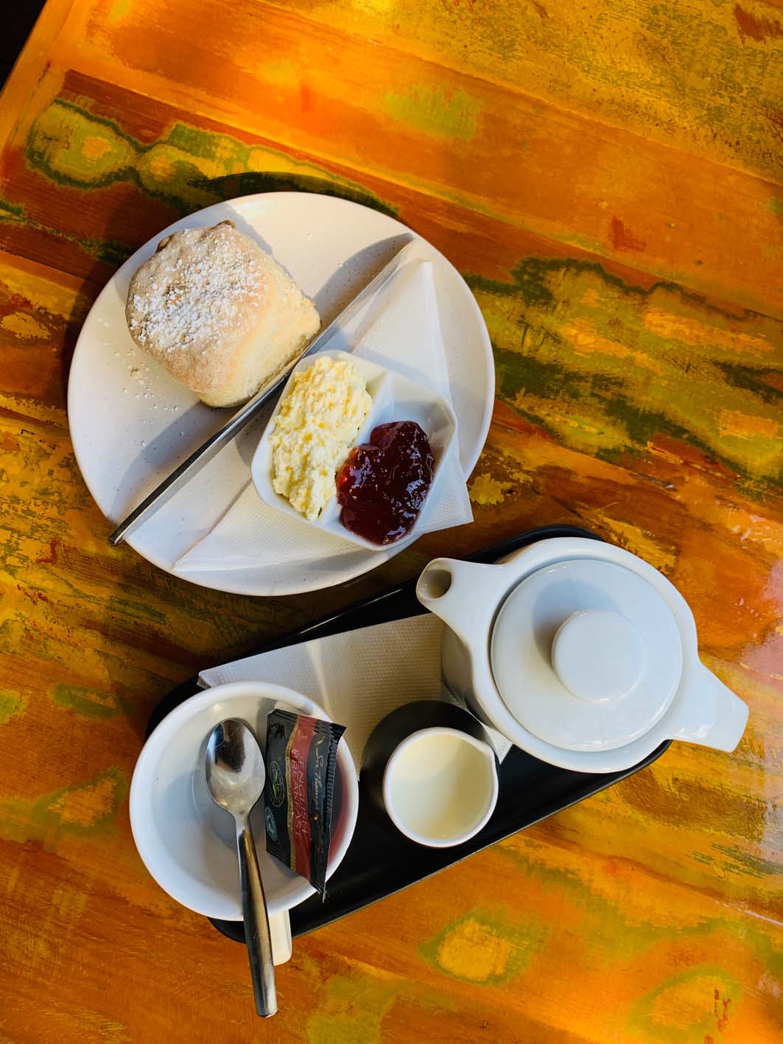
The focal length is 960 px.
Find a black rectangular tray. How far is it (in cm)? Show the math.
Position in the image: (373, 830)
Edges: (302, 934), (594, 533)
Span in the image = sqrt((594 - 302)^2 + (934 - 533)^2) = 496 px
True span: about 24.7 cm
Depth = focal length * true span / span in the image = 960 * 24.7 / 496 = 47.8 cm
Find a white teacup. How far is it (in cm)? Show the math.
Position in the image: (208, 828)
Edges: (204, 692), (275, 961)
Span in the image = sqrt((275 - 204)^2 + (961 - 692)^2) = 278 px
True span: about 12.3 cm
Depth = focal length * true span / span in the image = 960 * 12.3 / 278 = 42.5 cm
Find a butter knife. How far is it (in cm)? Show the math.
Position in the image: (249, 407)
Edges: (113, 543), (412, 242)
Span in the image = sqrt((412 - 113)^2 + (543 - 242)^2) = 424 px
True span: about 20.8 cm
Depth = focal length * true span / span in the image = 960 * 20.8 / 424 = 47.1 cm
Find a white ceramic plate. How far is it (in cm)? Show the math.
Position in the image: (174, 421)
Edges: (93, 496), (434, 248)
Span in the image = sqrt((434 - 93)^2 + (496 - 248)^2) = 422 px
True span: about 21.5 cm
Depth = focal length * true span / span in the image = 960 * 21.5 / 422 = 48.9 cm
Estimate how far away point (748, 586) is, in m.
0.520
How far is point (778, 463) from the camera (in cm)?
52.7
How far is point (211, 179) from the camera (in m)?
0.514
